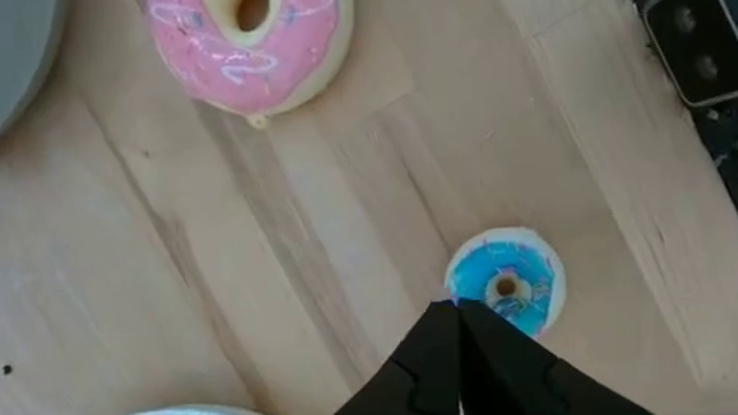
i need the depth for the big pink donut located at (252, 23)
Options: 12.6 inches | 8.0 inches
Answer:
8.0 inches
Not the pixel distance, the real one: how far is the big pink donut located at (252, 23) from the small blue donut located at (505, 280)?
Options: 3.1 inches | 1.6 inches | 5.7 inches
Answer:
5.7 inches
Is the small blue donut located at (505, 280) less than 10 inches from the camera?
Options: No | Yes
Answer:
Yes
is pixel (161, 152) closer than 20 inches to the camera
Options: No | Yes
Answer:
Yes
Based on this photo, what's the distance between pixel (497, 79) and pixel (311, 202)?
Options: 2.7 inches | 3.8 inches
Answer:
3.8 inches
Can you tell if pixel (9, 324) is closer to the camera than pixel (311, 202)?
Options: No | Yes
Answer:
No
distance from pixel (161, 152) to pixel (68, 32)?
Options: 11.3 inches | 2.8 inches | 5.7 inches
Answer:
2.8 inches
